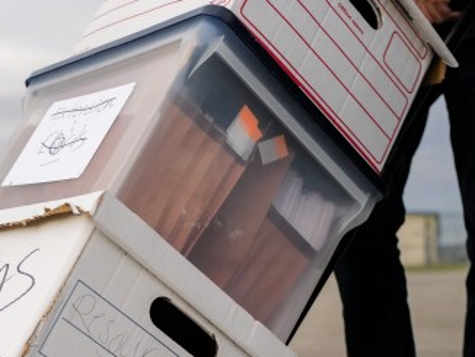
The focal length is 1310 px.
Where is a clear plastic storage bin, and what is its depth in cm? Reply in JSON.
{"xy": [194, 161], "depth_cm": 161.2}
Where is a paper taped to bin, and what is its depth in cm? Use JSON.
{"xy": [69, 137], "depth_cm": 165.1}
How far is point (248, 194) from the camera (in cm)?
166.3
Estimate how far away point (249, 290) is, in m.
1.66
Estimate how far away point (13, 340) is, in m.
1.46
